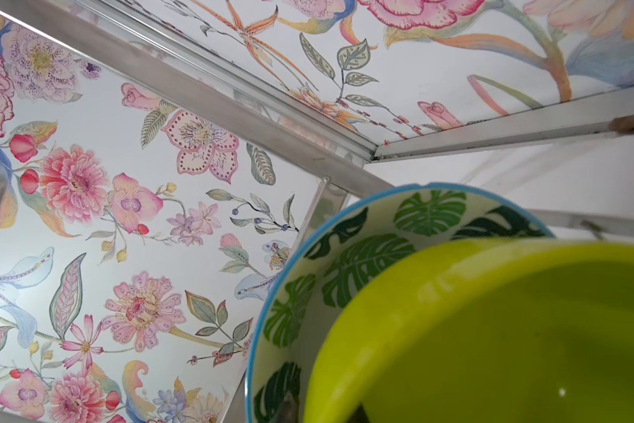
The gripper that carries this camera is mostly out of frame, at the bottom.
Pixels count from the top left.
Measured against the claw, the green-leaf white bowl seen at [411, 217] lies right.
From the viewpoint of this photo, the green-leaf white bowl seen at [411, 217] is 121 mm away.
